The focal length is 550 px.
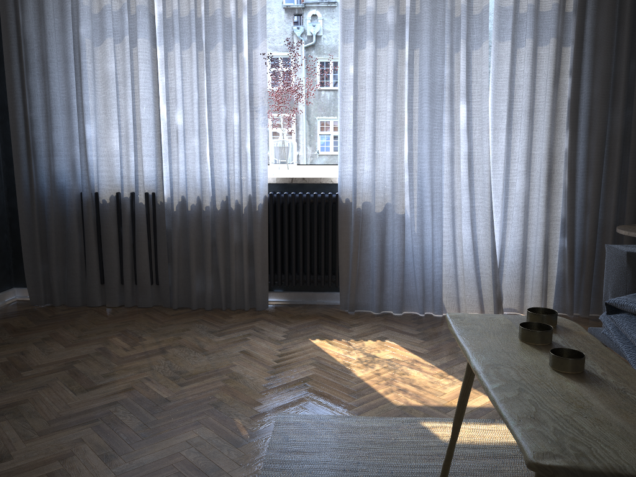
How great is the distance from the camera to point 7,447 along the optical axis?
1.83 metres

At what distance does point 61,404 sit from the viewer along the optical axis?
216 centimetres

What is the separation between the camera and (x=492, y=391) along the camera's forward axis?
0.97 metres

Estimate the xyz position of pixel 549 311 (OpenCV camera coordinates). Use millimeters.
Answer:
(582, 161, 1383)

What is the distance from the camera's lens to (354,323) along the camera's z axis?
10.5 ft

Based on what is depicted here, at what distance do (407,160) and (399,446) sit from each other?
1915mm

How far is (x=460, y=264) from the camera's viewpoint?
10.9 ft

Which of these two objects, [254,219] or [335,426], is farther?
[254,219]

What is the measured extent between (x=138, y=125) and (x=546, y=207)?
2.52m

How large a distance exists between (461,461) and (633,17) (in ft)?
8.89

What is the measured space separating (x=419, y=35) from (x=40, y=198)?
8.39 feet

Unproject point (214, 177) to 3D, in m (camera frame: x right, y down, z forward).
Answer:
(-0.63, -0.42, 3.36)

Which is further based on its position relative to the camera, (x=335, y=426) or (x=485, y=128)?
(x=485, y=128)

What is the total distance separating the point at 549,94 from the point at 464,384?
95.3 inches

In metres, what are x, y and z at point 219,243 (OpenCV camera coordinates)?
(-0.61, -0.03, 3.42)

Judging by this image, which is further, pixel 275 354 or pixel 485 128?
pixel 485 128

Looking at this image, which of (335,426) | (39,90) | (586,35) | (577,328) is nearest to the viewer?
(577,328)

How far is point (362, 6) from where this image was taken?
315 centimetres

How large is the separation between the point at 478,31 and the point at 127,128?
2.17 metres

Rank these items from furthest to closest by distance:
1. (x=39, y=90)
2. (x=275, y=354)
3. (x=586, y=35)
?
(x=39, y=90) > (x=586, y=35) > (x=275, y=354)

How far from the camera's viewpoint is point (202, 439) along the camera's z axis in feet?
6.20

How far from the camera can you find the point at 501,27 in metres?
3.16

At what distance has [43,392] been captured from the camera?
2270 mm
